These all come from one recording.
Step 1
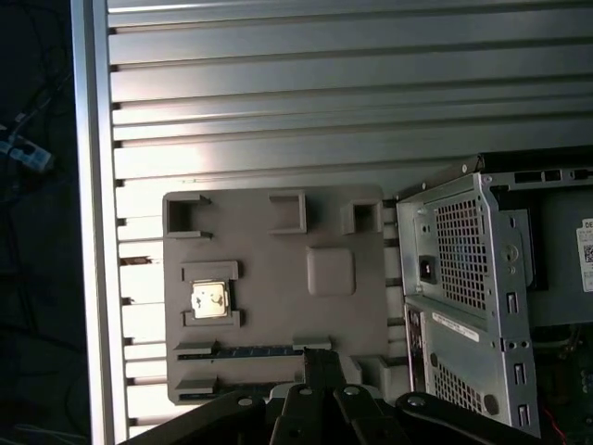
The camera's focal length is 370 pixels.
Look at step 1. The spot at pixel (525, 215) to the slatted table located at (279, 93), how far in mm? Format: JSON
{"answer_mm": 263}
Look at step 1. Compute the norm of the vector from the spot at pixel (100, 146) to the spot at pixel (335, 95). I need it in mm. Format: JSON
{"answer_mm": 246}
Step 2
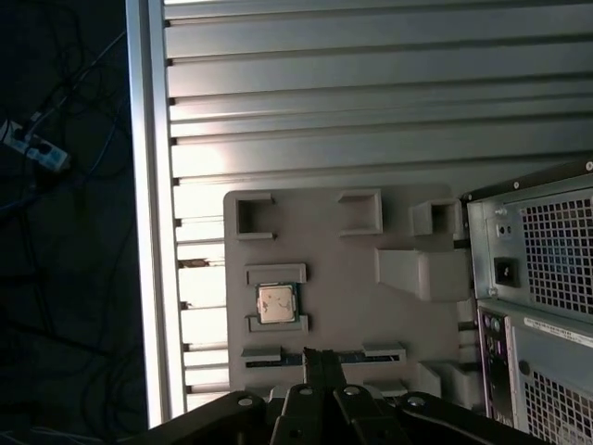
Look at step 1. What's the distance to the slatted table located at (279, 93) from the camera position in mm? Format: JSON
{"answer_mm": 377}
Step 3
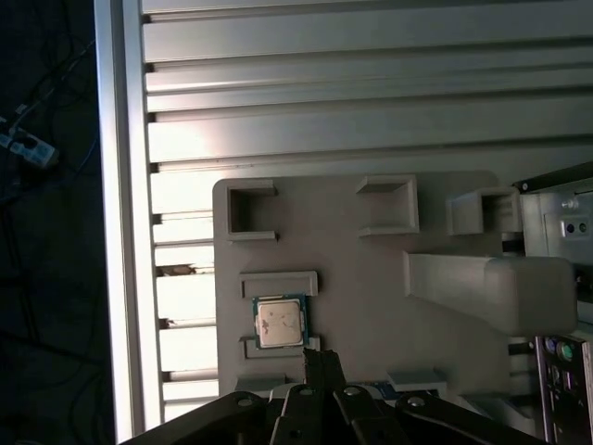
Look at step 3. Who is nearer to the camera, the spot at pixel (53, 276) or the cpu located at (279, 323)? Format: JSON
{"answer": "cpu located at (279, 323)"}
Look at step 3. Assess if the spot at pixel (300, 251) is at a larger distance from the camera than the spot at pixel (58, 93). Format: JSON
{"answer": false}
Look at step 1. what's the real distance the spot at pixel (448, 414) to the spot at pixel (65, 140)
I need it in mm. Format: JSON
{"answer_mm": 1397}
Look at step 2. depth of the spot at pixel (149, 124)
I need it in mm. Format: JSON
{"answer_mm": 356}
